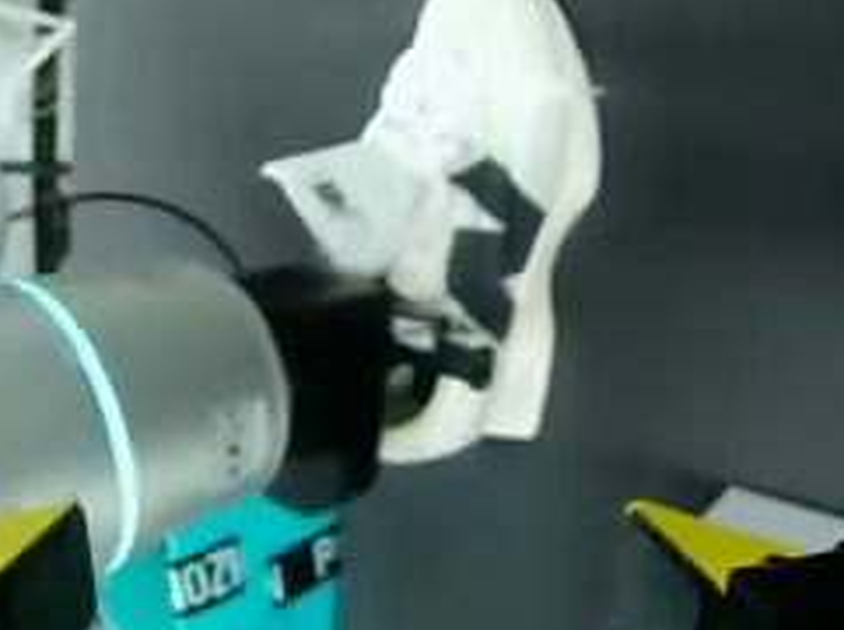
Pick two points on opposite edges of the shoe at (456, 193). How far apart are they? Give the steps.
True span ≈ 22.1 cm
Edge pixels: (399, 57), (546, 406)
Span in pixels = √((546 - 399)² + (406 - 57)²) = 379 px
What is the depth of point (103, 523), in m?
0.19
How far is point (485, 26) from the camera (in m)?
0.38
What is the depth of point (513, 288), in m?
0.40
